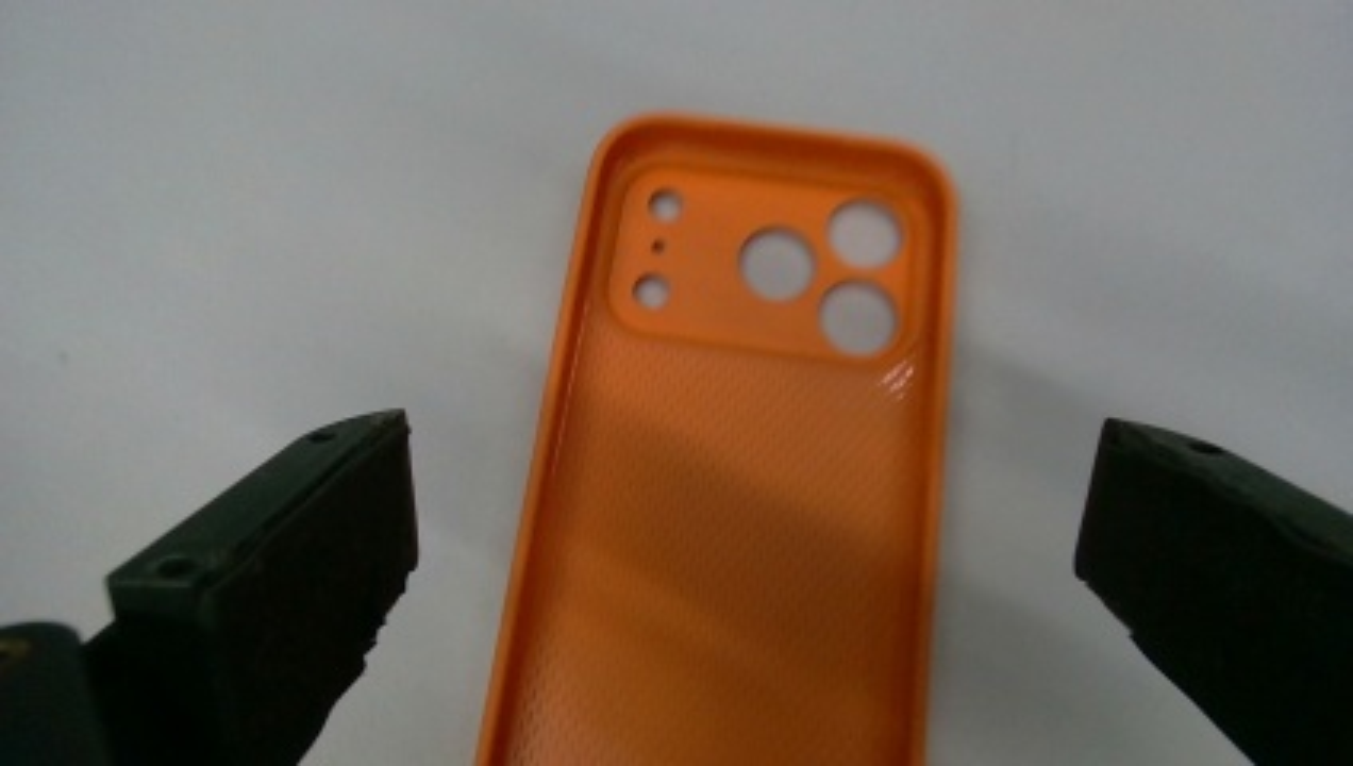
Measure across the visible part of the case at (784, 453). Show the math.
Real size ≈ 7.9 cm
Opposite edges: (536, 437), (941, 464)
Size in the image = √((941 − 536)² + (464 − 437)²) = 406 px
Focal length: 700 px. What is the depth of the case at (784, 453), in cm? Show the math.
Distance from the camera = focal length × real size ÷ size in the image = 700 × 7.9 ÷ 406 = 13.6 cm
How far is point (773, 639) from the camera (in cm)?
12.9
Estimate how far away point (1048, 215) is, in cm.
14.8
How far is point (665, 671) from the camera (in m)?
0.13
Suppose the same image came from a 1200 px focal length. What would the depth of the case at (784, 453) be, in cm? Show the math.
Distance from the camera = focal length × real size ÷ size in the image = 1200 × 7.9 ÷ 406 = 23.3 cm
